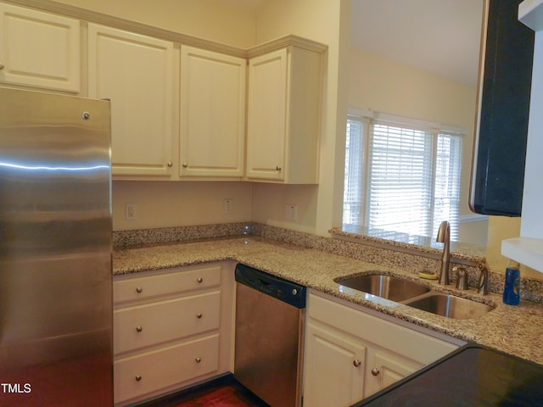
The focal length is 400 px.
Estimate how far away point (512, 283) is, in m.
1.638
